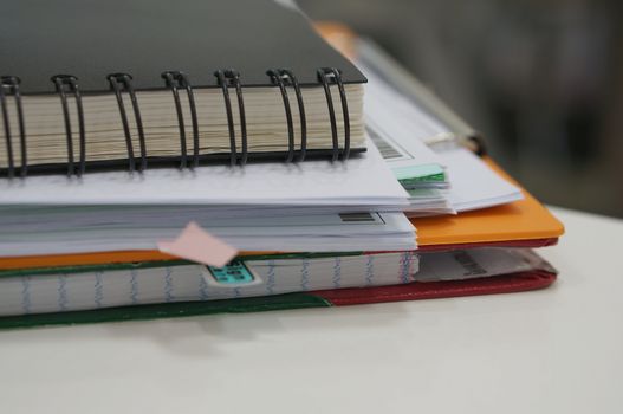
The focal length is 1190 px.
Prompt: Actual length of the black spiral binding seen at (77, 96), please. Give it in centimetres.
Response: 2.4 centimetres

